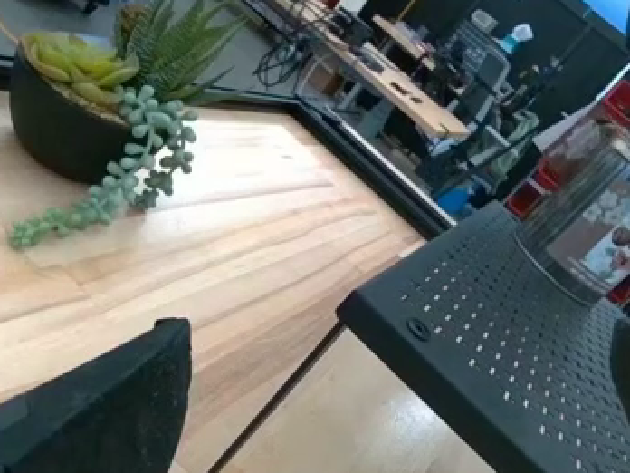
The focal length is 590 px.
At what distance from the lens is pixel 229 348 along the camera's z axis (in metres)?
0.352

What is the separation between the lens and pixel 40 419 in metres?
0.069

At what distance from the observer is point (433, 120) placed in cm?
224.3

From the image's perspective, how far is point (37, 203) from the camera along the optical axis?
349mm

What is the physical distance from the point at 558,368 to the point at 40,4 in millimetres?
3501

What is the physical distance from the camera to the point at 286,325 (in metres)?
0.409

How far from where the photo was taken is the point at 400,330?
187 mm

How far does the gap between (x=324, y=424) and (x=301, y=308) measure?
0.104 metres

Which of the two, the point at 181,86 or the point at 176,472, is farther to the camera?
the point at 181,86

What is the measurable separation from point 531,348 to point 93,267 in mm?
237

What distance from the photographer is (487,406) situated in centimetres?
18.1

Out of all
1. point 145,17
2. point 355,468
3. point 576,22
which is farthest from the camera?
point 576,22

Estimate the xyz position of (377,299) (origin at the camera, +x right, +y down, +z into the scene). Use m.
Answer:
(0.021, 0.021, 0.192)

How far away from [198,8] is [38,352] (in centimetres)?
23.8

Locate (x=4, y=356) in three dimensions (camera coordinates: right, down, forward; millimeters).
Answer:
(-133, 51, 259)

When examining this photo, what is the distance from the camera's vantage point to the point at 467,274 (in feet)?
0.870

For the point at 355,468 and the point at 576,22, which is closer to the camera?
the point at 355,468

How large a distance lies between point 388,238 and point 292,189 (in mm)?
139

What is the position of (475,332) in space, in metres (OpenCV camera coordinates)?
(0.061, 0.037, 0.219)

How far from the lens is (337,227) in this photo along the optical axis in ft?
1.991

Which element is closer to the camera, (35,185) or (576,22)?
(35,185)

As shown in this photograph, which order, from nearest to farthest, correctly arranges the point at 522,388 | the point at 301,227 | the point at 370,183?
1. the point at 522,388
2. the point at 301,227
3. the point at 370,183

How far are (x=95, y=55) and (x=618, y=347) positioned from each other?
0.344 meters
